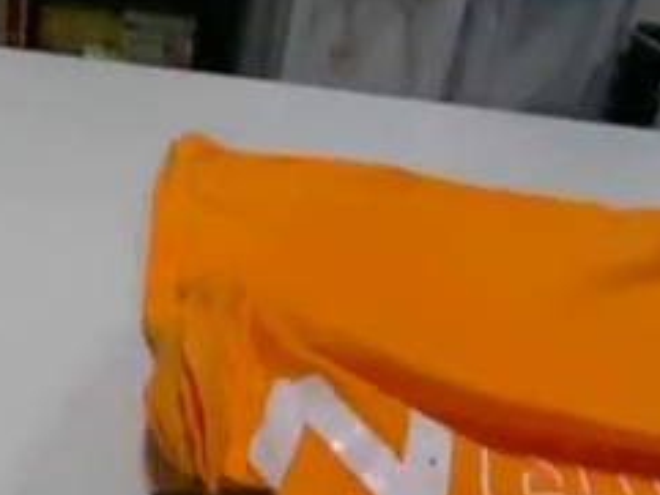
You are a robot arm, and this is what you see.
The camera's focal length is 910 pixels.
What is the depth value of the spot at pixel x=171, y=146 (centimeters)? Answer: The depth is 48.4 cm.
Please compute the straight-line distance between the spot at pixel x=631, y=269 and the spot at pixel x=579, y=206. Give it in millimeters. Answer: Approximately 67 mm.
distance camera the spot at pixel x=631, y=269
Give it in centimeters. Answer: Roughly 45.7 cm.
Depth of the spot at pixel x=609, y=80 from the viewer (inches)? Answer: Somewhere near 81.1 in.
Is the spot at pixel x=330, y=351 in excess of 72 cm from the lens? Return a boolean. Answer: false
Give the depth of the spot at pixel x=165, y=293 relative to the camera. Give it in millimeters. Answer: Around 347 mm.
